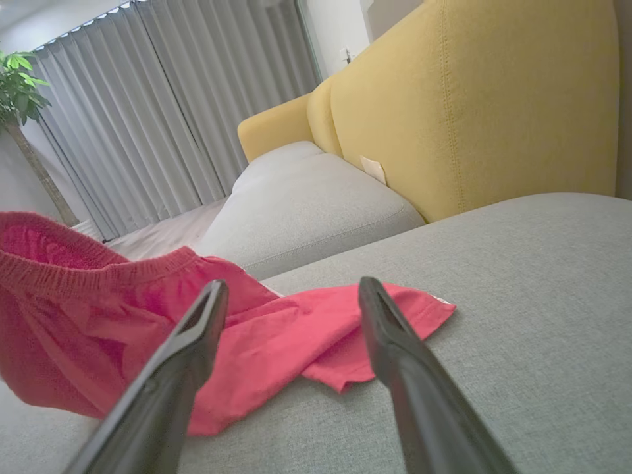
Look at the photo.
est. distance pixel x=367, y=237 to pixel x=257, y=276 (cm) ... 23.4
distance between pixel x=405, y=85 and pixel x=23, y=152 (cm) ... 355.2
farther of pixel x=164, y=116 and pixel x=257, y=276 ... pixel x=164, y=116
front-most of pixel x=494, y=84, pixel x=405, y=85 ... pixel x=494, y=84
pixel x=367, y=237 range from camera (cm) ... 65.2
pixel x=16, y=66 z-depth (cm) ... 260.5
